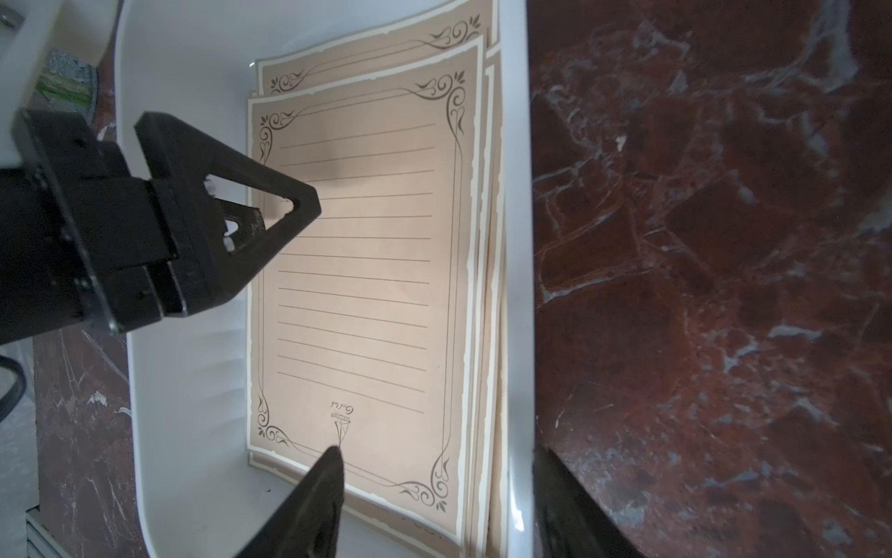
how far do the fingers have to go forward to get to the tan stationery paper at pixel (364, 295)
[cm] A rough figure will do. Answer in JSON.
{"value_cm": 11}
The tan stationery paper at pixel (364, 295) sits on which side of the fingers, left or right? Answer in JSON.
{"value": "left"}
